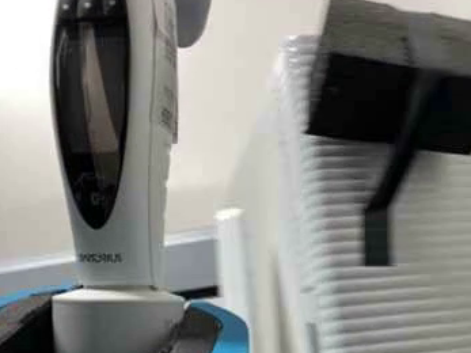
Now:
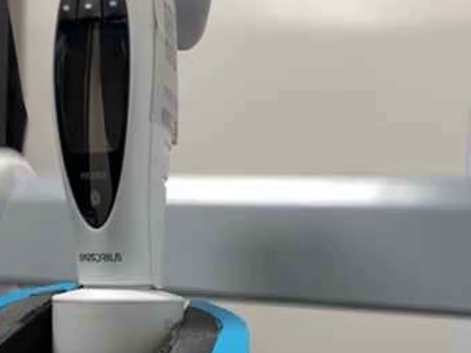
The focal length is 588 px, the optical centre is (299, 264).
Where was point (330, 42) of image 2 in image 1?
hidden
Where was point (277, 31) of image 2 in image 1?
hidden
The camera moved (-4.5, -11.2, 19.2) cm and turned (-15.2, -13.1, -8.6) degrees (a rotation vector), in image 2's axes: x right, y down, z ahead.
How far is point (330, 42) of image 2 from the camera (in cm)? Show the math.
Same point in image 1: hidden, so can't triangulate
Depth ≈ 78.2 cm
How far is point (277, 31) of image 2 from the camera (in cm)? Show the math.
Same point in image 1: hidden, so can't triangulate
Depth ≈ 80.3 cm
